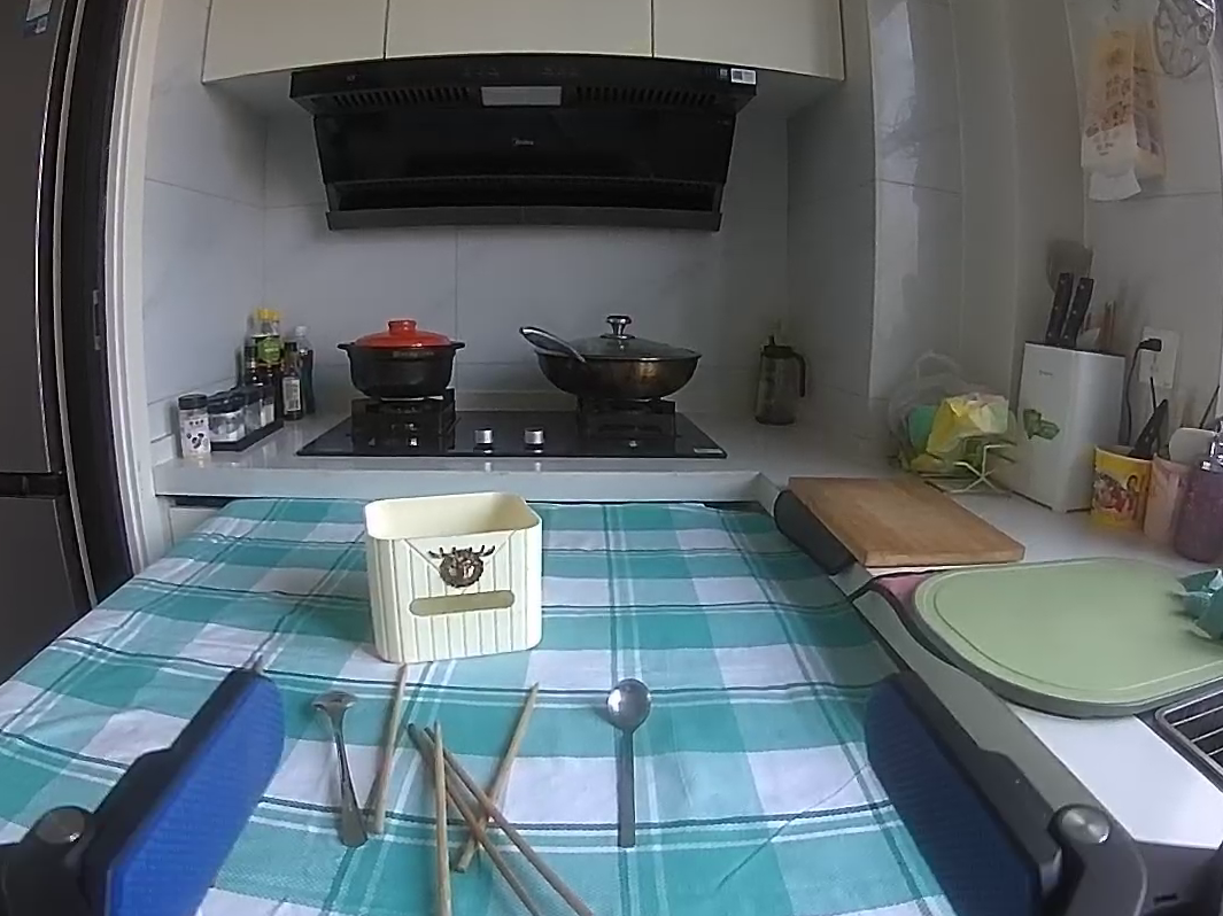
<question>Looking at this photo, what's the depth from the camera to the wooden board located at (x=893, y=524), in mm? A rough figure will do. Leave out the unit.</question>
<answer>797</answer>
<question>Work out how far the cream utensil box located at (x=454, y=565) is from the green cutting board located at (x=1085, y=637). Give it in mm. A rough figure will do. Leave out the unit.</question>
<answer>578</answer>
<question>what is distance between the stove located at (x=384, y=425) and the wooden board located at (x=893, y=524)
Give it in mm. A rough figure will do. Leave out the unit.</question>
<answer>933</answer>
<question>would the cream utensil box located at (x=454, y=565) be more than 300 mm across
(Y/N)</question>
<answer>N.</answer>
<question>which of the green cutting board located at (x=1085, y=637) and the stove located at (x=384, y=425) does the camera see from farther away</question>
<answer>stove</answer>
